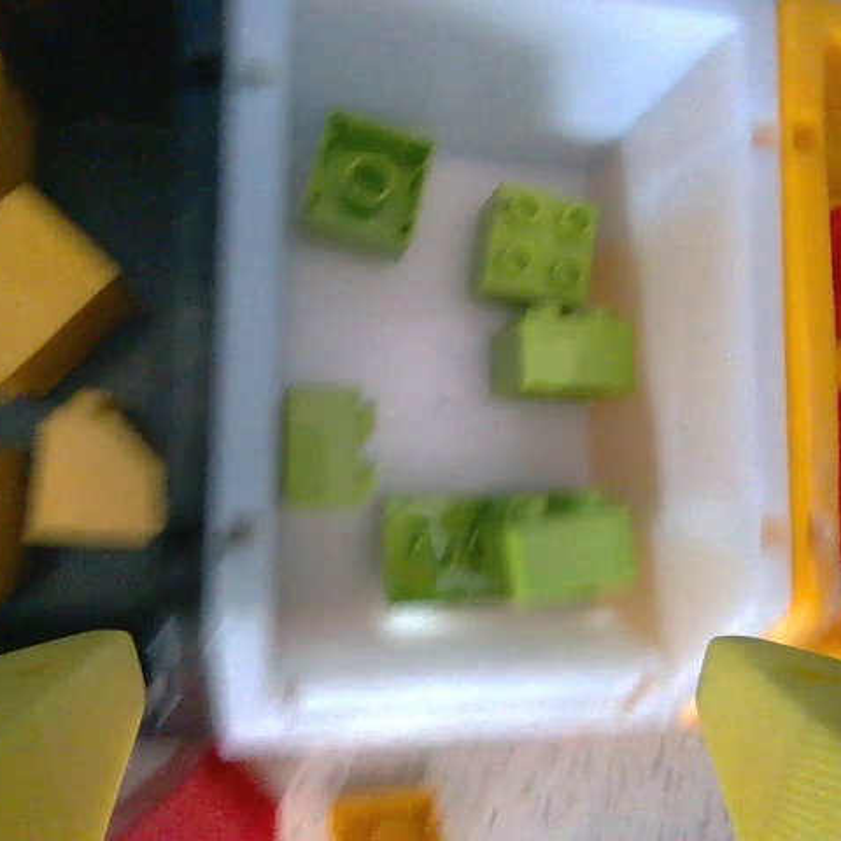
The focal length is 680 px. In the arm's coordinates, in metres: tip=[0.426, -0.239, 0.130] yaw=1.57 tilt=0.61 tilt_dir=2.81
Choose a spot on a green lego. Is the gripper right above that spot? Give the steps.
Green lego: at (328, 419)
Going straight down, the gripper lands at: (336, 571)
Error right in the image ≈ -0.005 m
Error up in the image ≈ 0.043 m
Image right, in the arm's axes = (cos(yaw), sin(yaw)) = (cos(1.57), sin(1.57)) = (0.001, 1.000)
Image up, in the arm's axes = (-sin(yaw), cos(yaw)) = (-1.000, 0.001)
Move = error right * image right + error up * image up = -0.005 * (0.001, 1.000) + 0.043 * (-1.000, 0.001) = (-0.043, -0.005) m
New position = tip + move = (0.426, -0.239) + (-0.043, -0.005) = (0.383, -0.244) m
Length of the move = sqrt((-0.043)^2 + (-0.005)^2) = 0.043 m
Lined up (within 0.02 m)? 0.043 >= 0.02, so no
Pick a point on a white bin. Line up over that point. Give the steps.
White bin: at (631, 106)
Going straight down, the gripper lands at: (336, 571)
Error right in the image ≈ 0.075 m
Error up in the image ≈ 0.129 m
Image right, in the arm's axes = (cos(yaw), sin(yaw)) = (cos(1.57), sin(1.57)) = (0.001, 1.000)
Image up, in the arm's axes = (-sin(yaw), cos(yaw)) = (-1.000, 0.001)
Move = error right * image right + error up * image up = 0.075 * (0.001, 1.000) + 0.129 * (-1.000, 0.001) = (-0.129, 0.075) m
New position = tip + move = (0.426, -0.239) + (-0.129, 0.075) = (0.297, -0.164) m
Length of the move = sqrt((-0.129)^2 + 0.075^2) = 0.149 m
Lined up to begin with (within 0.02 m)? 0.149 >= 0.02, so no
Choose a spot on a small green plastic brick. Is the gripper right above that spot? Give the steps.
Small green plastic brick: at (370, 165)
Going straight down, the gripper lands at: (336, 571)
Error right in the image ≈ 0.006 m
Error up in the image ≈ 0.115 m
Image right, in the arm's axes = (cos(yaw), sin(yaw)) = (cos(1.57), sin(1.57)) = (0.001, 1.000)
Image up, in the arm's axes = (-sin(yaw), cos(yaw)) = (-1.000, 0.001)
Move = error right * image right + error up * image up = 0.006 * (0.001, 1.000) + 0.115 * (-1.000, 0.001) = (-0.115, 0.006) m
New position = tip + move = (0.426, -0.239) + (-0.115, 0.006) = (0.311, -0.233) m
Length of the move = sqrt((-0.115)^2 + 0.006^2) = 0.115 m
Lined up (within 0.02 m)? 0.115 >= 0.02, so no
